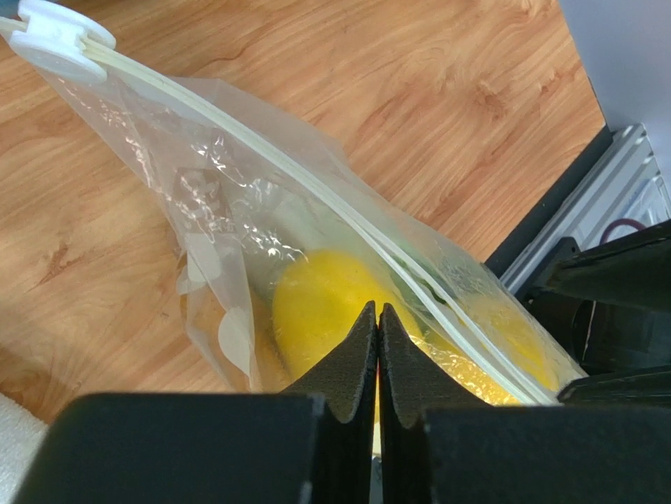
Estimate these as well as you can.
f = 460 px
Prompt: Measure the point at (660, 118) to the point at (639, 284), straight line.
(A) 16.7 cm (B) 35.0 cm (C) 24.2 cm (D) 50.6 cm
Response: D

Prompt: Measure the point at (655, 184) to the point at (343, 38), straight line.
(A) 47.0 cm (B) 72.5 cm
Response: A

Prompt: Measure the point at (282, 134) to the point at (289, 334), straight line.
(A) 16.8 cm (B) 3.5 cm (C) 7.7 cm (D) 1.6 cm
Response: A

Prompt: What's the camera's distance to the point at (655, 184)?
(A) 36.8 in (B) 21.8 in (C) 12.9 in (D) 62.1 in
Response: B

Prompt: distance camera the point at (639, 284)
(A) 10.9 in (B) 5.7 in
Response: B

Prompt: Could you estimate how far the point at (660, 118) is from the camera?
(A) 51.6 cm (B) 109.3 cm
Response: A

